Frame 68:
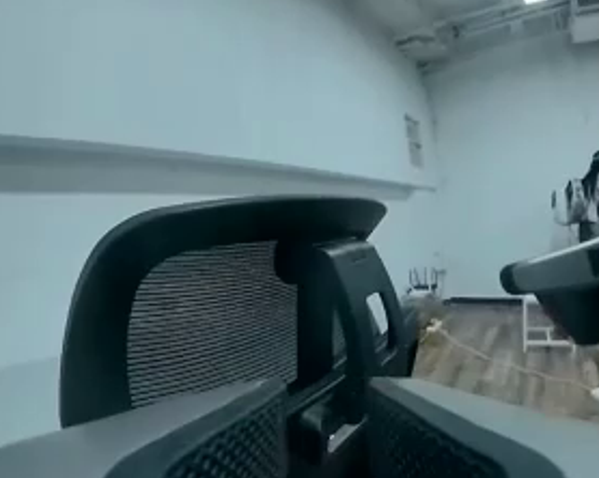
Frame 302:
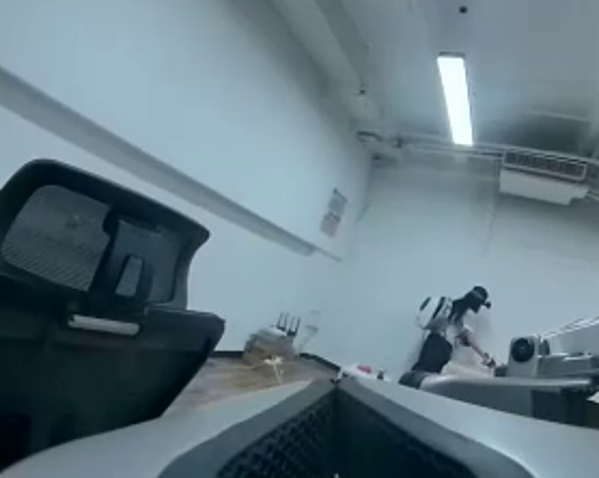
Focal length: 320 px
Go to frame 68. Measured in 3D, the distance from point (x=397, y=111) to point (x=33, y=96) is 2.74 m.
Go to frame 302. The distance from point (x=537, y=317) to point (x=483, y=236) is 1.10 m.
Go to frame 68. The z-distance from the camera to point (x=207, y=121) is 1.33 m.
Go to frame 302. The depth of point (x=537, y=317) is 2.93 m.
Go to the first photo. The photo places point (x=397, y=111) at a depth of 2.79 m.
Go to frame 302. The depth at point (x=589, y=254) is 2.78 m.
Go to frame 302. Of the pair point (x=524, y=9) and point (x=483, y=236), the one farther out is point (x=483, y=236).
